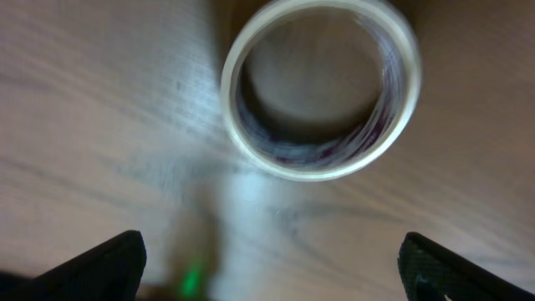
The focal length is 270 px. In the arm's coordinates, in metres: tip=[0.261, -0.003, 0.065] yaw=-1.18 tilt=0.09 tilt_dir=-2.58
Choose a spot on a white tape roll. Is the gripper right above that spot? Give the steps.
White tape roll: at (299, 162)
Where the gripper would land: (266, 161)
Offset right in the picture ≈ 0.019 m
Offset up in the picture ≈ -0.004 m
Picture right, in the arm's axes = (cos(yaw), sin(yaw)) = (cos(-1.18), sin(-1.18)) = (0.381, -0.925)
Picture up, in the arm's axes = (-sin(yaw), cos(yaw)) = (0.925, 0.381)
Move = offset right * picture right + offset up * picture up = 0.019 * (0.381, -0.925) + (-0.004) * (0.925, 0.381) = (0.004, -0.019) m
Goal = tip + move = (0.261, -0.003) + (0.004, -0.019) = (0.265, -0.022) m
Length of the move = sqrt(0.004^2 + (-0.019)^2) = 0.019 m
Lined up (within 0.02 m)? 0.019 < 0.02, so yes
